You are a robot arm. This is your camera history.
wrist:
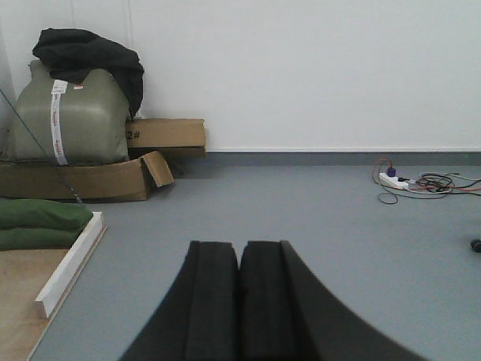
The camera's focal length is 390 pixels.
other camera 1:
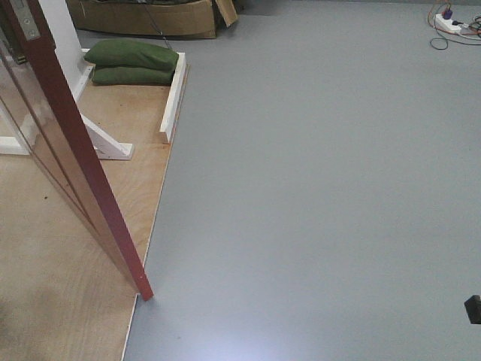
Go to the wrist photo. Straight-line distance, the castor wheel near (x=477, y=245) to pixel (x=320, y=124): 4.0 feet.
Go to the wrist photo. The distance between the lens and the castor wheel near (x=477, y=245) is 5.8 feet.
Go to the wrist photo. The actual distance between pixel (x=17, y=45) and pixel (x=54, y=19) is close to 1.0 feet.
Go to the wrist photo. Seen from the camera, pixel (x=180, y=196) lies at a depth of 7.5 feet.
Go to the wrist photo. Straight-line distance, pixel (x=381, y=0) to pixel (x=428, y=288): 5.5 feet.
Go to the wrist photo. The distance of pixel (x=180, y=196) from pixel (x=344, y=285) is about 3.6 feet.
